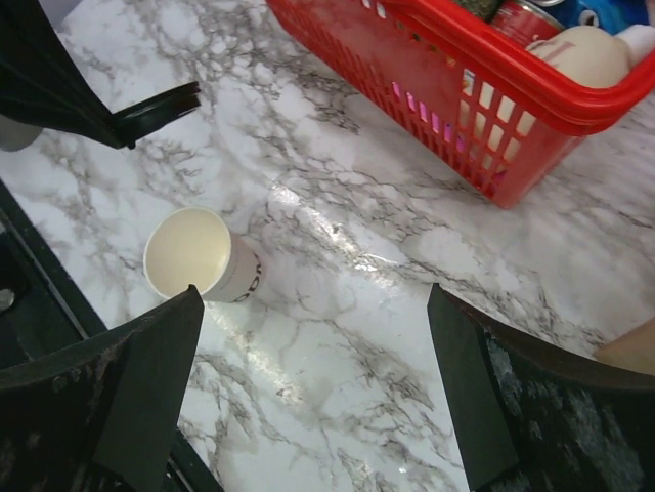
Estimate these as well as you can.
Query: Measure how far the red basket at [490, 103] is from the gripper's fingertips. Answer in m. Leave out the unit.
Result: 0.182
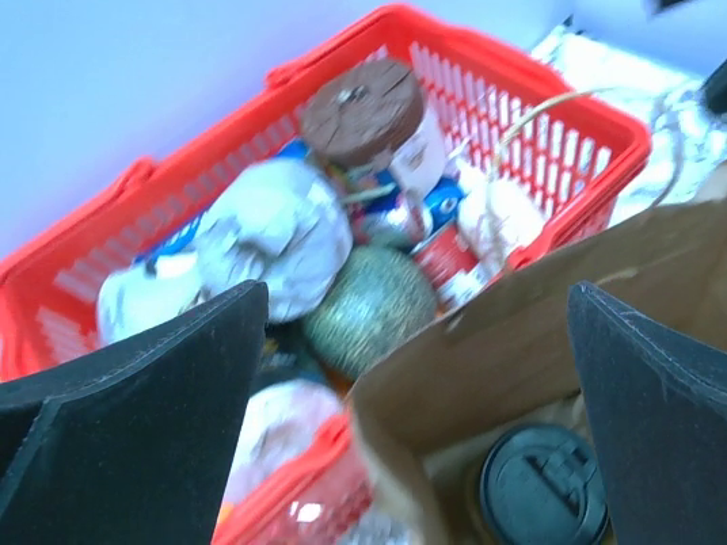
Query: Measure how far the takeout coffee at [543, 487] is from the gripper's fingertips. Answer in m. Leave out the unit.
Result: 0.269
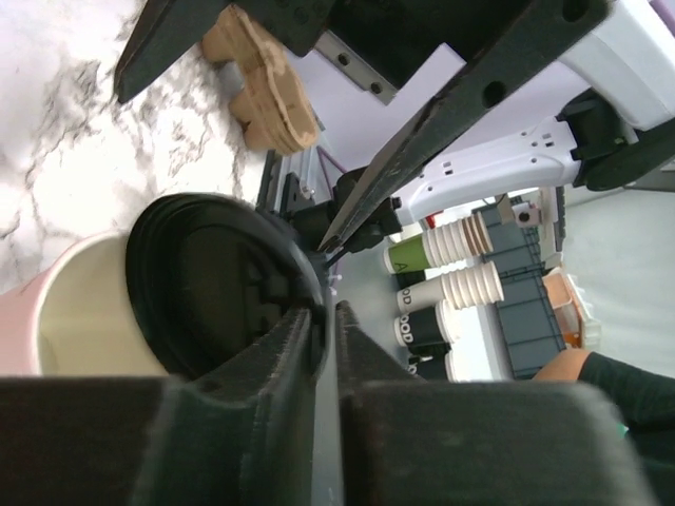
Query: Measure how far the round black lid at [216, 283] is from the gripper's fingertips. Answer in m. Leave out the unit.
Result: 0.046
